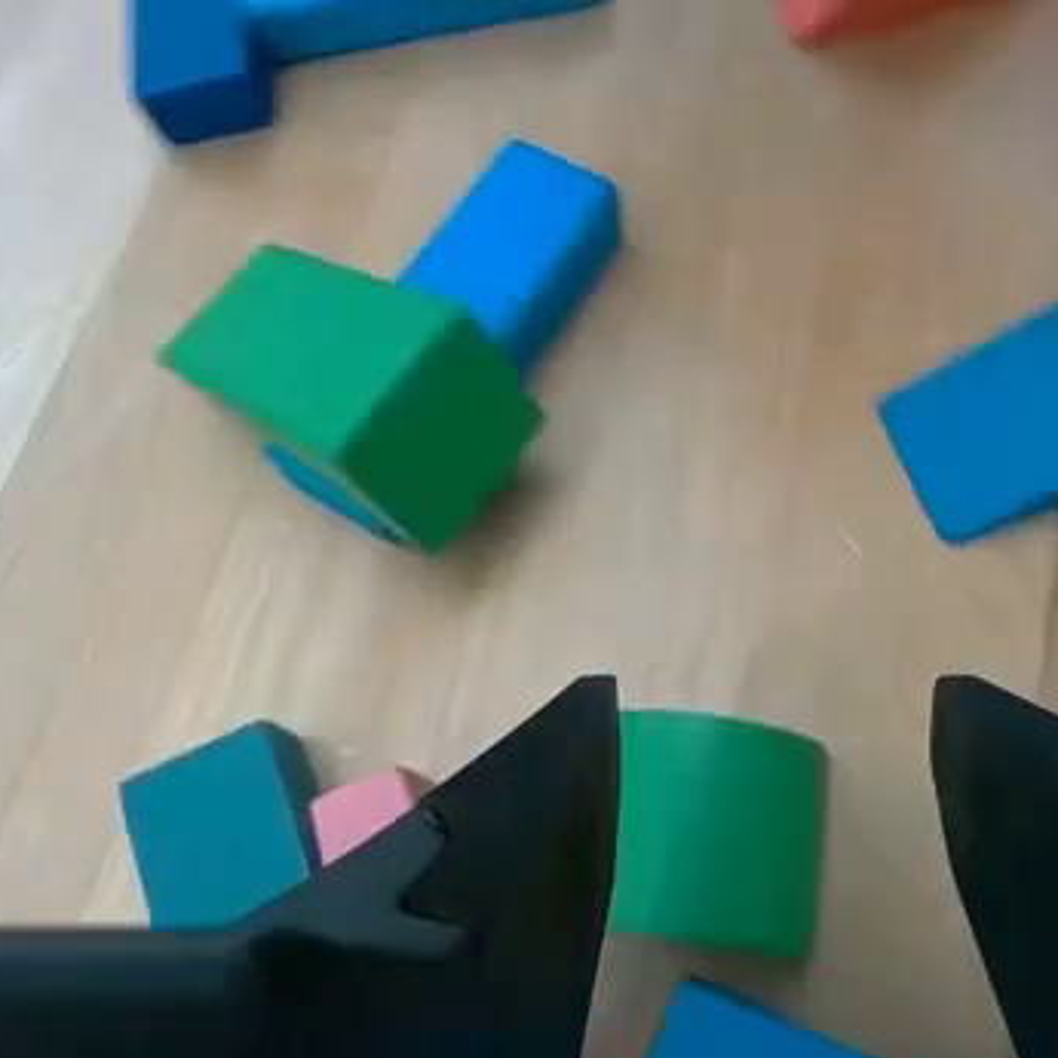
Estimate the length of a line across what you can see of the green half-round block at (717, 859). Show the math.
True span ≈ 3.0 cm
Endpoints: (712, 945), (727, 718)
Apparent span = √((727 - 712)² + (945 - 718)²) = 227 px
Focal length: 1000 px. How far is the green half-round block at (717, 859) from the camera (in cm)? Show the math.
Depth = focal length × true span / apparent span = 1000 × 3.0 / 227 = 13.2 cm
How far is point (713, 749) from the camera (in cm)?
13.9
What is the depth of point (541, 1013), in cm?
7.3
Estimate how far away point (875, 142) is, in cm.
19.8
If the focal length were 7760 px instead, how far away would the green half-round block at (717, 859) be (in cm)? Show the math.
Depth = focal length × true span / apparent span = 7760 × 3.0 / 227 = 102.6 cm
